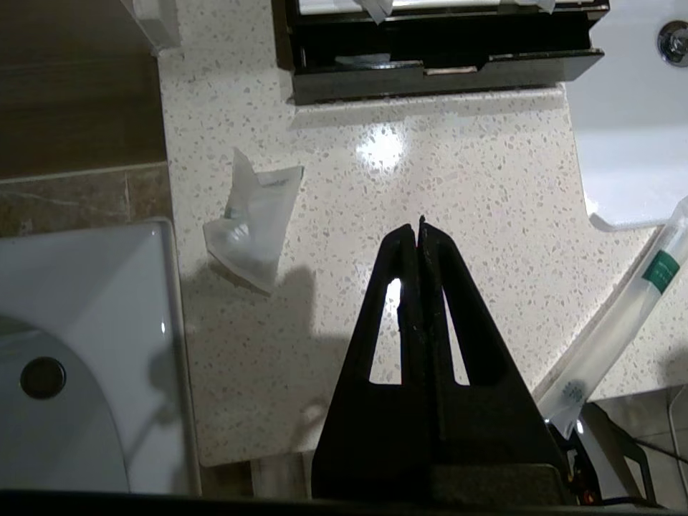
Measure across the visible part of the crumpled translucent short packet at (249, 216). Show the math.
True size ~ 7.3 cm
Opposite edges: (234, 274), (261, 172)
Apparent size = sqrt((261 - 234)**2 + (274 - 172)**2) = 106 px
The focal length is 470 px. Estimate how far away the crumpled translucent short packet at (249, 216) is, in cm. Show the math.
Distance = focal length * true size / apparent size = 470 * 7.3 / 106 = 32.4 cm
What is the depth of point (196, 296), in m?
0.33
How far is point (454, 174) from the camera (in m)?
0.36
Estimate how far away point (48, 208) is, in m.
0.57
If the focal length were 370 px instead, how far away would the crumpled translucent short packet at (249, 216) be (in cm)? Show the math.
Distance = focal length * true size / apparent size = 370 * 7.3 / 106 = 25.5 cm
